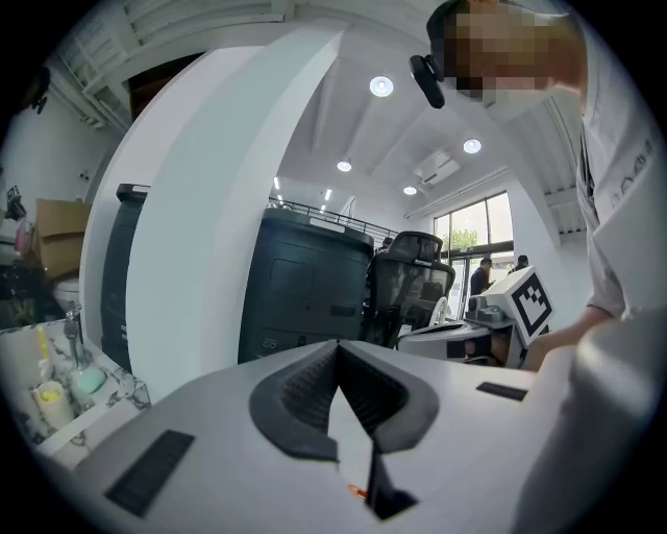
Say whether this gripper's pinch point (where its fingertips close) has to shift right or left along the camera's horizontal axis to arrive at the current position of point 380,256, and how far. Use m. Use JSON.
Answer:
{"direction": "right", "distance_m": 0.239}

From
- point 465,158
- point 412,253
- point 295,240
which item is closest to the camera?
point 295,240

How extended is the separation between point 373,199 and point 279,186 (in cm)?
364.1

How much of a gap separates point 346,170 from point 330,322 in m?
5.723

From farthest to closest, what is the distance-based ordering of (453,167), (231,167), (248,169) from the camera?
(453,167), (248,169), (231,167)

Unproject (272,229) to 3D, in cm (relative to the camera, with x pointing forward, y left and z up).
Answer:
(52.2, 21.9, 12.3)

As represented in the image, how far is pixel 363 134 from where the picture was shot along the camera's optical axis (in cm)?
396.0

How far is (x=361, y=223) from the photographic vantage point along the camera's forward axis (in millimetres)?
6010

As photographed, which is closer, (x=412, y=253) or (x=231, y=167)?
(x=231, y=167)

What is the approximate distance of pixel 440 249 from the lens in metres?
0.823

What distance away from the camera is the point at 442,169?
4.138 m

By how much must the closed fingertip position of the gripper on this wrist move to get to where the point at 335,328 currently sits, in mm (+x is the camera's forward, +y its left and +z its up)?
(480, 8, -193)

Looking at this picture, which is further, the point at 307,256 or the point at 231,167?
the point at 307,256

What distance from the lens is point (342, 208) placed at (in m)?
5.888

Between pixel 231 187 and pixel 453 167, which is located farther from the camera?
pixel 453 167

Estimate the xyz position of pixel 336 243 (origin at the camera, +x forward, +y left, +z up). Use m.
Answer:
(0.590, -0.004, 0.082)

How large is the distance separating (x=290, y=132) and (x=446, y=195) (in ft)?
20.297

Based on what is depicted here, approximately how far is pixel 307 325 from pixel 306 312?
52 millimetres

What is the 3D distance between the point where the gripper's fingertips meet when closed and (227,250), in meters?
0.297

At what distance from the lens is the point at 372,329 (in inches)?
34.80

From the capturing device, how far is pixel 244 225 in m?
0.341

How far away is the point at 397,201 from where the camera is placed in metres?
5.913

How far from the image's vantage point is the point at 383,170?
16.843 ft

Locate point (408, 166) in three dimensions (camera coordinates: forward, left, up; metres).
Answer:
(4.612, -2.506, 3.403)

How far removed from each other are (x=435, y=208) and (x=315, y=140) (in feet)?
17.181

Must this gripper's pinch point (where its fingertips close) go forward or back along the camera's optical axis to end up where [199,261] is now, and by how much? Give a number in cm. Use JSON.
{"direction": "forward", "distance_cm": 10.6}

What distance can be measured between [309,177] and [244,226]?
19.464 ft
